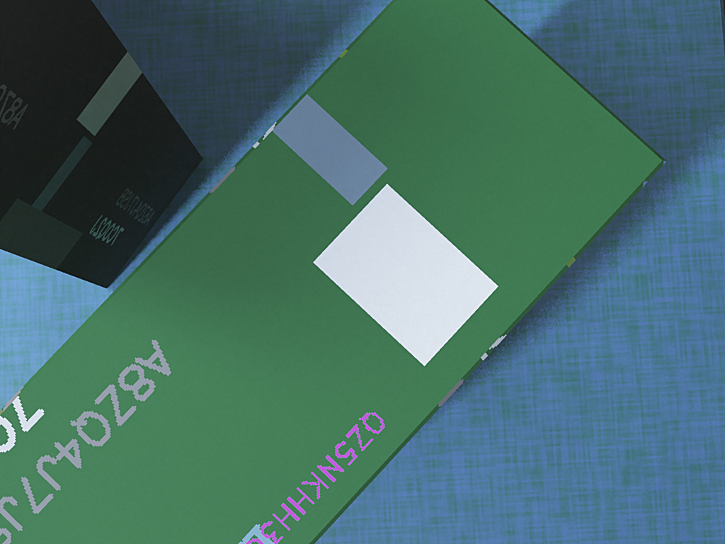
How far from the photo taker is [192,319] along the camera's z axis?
22.4 cm

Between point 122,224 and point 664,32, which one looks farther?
point 664,32

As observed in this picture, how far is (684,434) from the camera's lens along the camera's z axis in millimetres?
436

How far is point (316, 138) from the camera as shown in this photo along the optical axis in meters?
0.227

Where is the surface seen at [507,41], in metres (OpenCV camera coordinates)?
(0.029, -0.046, 0.229)

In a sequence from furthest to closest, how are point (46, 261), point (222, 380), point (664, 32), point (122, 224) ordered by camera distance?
point (664, 32) → point (122, 224) → point (46, 261) → point (222, 380)

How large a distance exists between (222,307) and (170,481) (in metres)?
0.035

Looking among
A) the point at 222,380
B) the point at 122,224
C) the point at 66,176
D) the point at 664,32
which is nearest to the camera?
the point at 222,380

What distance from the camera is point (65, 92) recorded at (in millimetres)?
282

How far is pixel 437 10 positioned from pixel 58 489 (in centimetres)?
11.9

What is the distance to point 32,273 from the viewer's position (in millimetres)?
442

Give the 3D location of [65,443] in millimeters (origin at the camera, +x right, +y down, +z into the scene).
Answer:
(-57, 33, 222)

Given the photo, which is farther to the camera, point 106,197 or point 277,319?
point 106,197

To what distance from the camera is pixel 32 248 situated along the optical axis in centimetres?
33.4

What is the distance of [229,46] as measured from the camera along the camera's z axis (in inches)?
17.73

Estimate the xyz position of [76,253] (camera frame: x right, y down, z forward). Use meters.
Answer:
(-0.093, -0.006, 0.375)

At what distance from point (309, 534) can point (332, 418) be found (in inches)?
0.88

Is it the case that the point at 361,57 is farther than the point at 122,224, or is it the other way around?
the point at 122,224

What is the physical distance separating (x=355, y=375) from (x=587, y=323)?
0.767 feet

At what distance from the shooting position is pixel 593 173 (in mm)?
227

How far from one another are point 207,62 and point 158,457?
0.257m

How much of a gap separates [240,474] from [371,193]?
6.0 centimetres

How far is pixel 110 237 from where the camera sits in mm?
399
